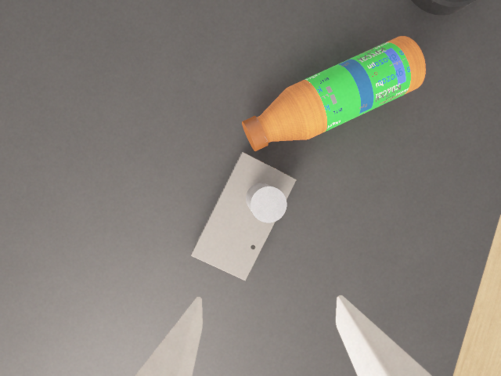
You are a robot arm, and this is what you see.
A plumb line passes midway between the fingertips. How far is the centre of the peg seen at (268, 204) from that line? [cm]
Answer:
~4 centimeters.
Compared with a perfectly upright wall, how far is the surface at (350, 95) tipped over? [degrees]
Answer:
~76 degrees.
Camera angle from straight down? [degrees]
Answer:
~7 degrees.
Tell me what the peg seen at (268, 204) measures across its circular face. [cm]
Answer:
~3 centimeters.
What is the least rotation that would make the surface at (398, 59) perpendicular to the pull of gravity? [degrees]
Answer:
~11 degrees.
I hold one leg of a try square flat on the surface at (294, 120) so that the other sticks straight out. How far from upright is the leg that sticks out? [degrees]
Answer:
~25 degrees.
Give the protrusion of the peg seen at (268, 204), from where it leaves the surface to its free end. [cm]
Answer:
~5 centimeters.
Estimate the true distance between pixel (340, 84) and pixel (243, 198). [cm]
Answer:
~13 centimeters.
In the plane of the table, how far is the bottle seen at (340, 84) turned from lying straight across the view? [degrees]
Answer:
~25 degrees.
